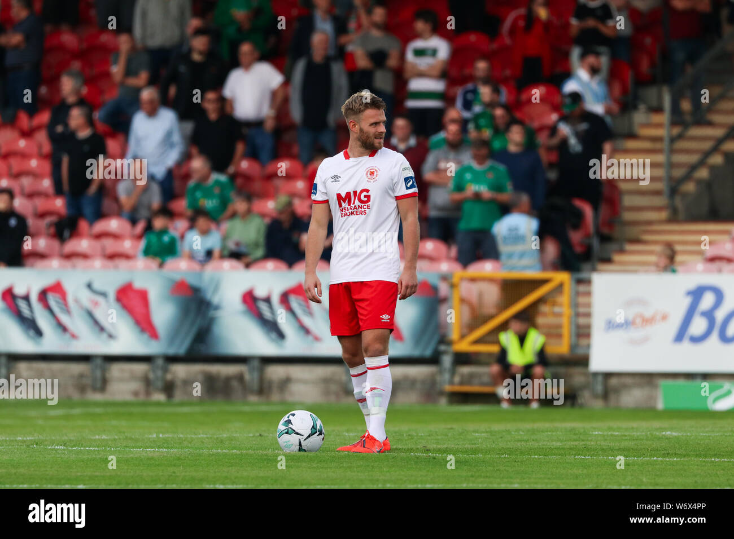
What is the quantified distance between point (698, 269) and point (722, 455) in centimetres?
776

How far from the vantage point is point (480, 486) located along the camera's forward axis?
707 cm

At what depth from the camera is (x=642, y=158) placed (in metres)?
20.1

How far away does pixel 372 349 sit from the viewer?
8688 mm

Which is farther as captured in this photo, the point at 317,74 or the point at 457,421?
the point at 317,74

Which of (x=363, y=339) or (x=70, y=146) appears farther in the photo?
(x=70, y=146)

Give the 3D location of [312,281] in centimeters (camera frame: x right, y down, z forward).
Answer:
(-36, 8, 888)

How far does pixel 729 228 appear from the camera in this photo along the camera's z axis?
18406 millimetres

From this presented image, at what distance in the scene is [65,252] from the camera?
18.8m

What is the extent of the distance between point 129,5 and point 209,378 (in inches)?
313

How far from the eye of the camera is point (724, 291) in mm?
15773

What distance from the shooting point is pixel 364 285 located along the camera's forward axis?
8.74 m

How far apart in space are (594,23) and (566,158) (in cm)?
307

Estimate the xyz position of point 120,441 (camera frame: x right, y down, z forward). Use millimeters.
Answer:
(-1878, 1314, 10125)

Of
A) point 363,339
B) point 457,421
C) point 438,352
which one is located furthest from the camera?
point 438,352

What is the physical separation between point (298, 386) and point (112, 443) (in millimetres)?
7101

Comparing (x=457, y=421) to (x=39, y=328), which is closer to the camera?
(x=457, y=421)

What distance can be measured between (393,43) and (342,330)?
1185 centimetres

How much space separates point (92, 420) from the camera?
13.6 meters

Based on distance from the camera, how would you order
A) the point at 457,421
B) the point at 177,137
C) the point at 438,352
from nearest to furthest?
the point at 457,421
the point at 438,352
the point at 177,137

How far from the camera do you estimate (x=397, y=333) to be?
16766 mm

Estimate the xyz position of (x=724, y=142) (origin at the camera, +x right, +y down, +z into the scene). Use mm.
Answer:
(5195, -1841, 19297)

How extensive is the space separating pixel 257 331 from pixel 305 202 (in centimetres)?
255
